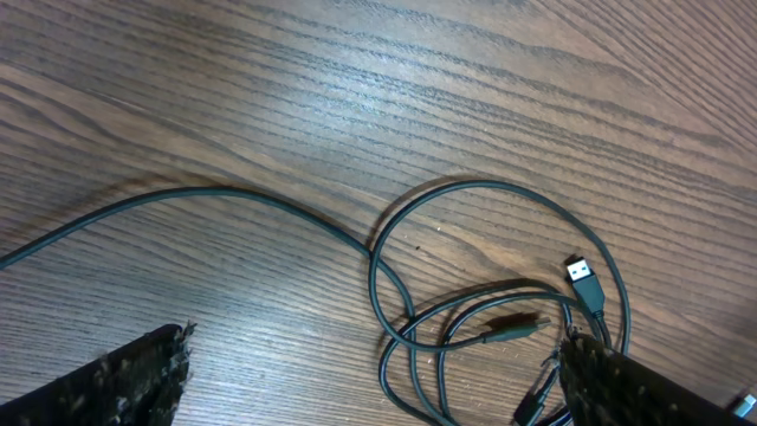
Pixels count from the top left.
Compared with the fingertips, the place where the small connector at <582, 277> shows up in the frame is higher.
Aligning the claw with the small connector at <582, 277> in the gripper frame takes 13.2 cm right and 7.3 cm down.
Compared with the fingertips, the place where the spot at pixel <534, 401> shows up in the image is lower.
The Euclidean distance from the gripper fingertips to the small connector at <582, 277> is 20.2 cm.
